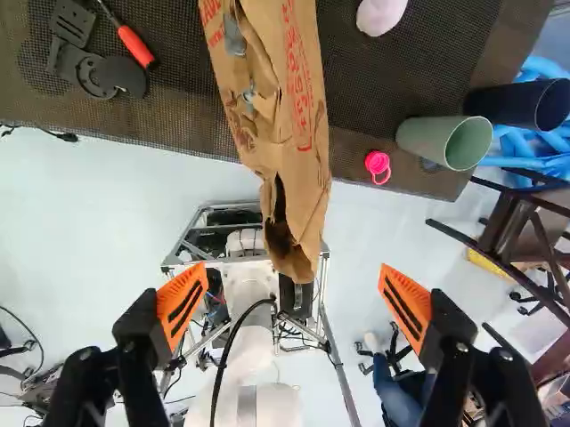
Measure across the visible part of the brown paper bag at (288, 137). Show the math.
Real size ≈ 17.9 cm
Opposite edges: (236, 143), (328, 133)
Size in the image = √((328 − 236)² + (143 − 133)²) = 93 px
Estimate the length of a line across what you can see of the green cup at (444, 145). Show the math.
Real size ≈ 9.1 cm
Opposite edges: (444, 116), (444, 165)
Size in the image = 165 − 116 = 49 px
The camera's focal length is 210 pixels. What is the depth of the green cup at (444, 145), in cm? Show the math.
Depth = focal length × real size / size in the image = 210 × 9.1 / 49 = 39.0 cm
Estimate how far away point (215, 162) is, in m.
1.080
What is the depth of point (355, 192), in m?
1.282
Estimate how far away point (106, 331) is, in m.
1.466
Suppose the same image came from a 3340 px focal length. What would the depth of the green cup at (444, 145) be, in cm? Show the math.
Depth = focal length × real size / size in the image = 3340 × 9.1 / 49 = 620.3 cm
